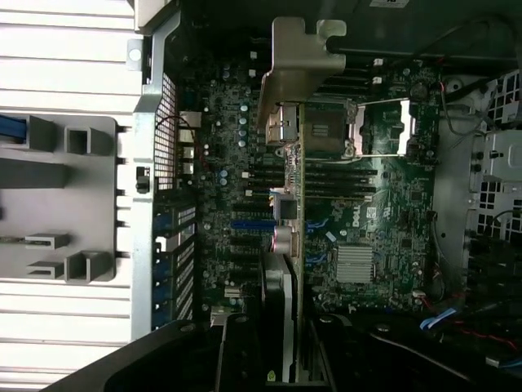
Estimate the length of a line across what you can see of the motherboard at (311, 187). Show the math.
True span ~ 29.8 cm
Endpoints: (185, 187), (432, 188)
Apparent span = sqrt((432 - 185)**2 + (188 - 187)**2) = 247 px
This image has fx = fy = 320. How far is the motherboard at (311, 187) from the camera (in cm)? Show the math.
Depth = focal length * true span / apparent span = 320 * 29.8 / 247 = 38.6 cm
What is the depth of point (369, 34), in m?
0.332
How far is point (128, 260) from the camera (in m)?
0.412
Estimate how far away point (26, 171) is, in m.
0.330
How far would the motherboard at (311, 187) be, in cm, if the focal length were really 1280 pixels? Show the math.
Depth = focal length * true span / apparent span = 1280 * 29.8 / 247 = 154.4 cm
